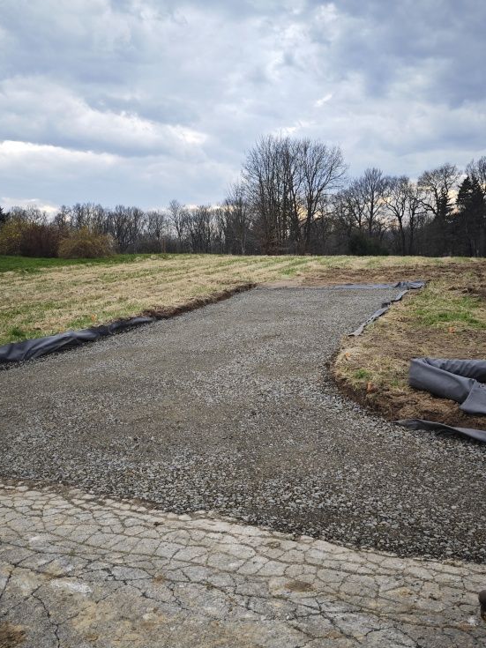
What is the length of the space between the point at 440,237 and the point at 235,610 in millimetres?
54717

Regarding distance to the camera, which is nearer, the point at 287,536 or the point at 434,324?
the point at 287,536

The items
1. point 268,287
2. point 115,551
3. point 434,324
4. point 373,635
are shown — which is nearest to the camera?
point 373,635

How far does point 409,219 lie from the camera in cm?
5793

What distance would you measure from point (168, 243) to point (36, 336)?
5744 cm

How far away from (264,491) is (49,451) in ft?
6.83

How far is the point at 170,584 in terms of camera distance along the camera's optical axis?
98.9 inches

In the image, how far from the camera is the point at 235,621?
2.23m

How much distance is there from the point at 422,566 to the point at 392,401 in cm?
263

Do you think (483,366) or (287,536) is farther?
(483,366)

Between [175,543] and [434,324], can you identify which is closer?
[175,543]

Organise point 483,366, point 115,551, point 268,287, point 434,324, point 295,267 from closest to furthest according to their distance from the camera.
point 115,551 < point 483,366 < point 434,324 < point 268,287 < point 295,267

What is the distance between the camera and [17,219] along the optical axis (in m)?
38.1

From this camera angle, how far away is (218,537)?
3.00 m

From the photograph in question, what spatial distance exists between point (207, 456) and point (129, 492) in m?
0.82

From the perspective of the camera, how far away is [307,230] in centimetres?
4989

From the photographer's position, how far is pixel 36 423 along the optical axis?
5.20 meters

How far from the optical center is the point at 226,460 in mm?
4161

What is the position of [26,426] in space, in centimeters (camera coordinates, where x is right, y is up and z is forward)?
(-225, -106, 513)

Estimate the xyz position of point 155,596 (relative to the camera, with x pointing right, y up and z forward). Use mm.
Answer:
(-437, -1363, 2419)

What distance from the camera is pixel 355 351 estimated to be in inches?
284

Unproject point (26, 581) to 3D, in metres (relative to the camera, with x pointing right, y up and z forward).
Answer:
(-1.14, -1.35, 2.53)

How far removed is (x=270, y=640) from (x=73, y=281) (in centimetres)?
1782
